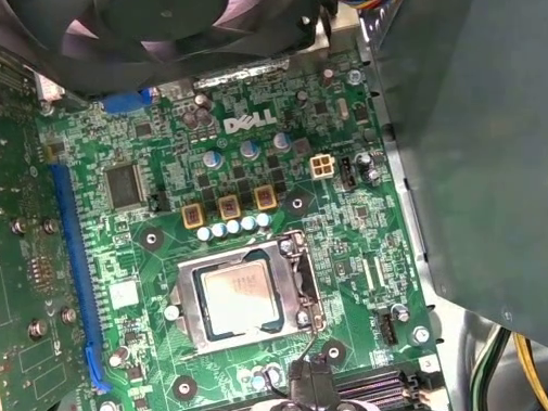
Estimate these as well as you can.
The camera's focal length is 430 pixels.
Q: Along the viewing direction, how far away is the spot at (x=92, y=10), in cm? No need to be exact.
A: 13 cm from the camera.
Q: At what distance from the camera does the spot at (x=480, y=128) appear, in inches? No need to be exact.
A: Somewhere near 5 in.
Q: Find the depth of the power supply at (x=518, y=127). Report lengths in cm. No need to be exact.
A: Looks like 11 cm.
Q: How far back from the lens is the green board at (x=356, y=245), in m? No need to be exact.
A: About 0.21 m.
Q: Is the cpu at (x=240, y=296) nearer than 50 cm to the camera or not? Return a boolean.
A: true
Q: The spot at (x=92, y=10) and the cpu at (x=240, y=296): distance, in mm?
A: Around 135 mm, point to point.
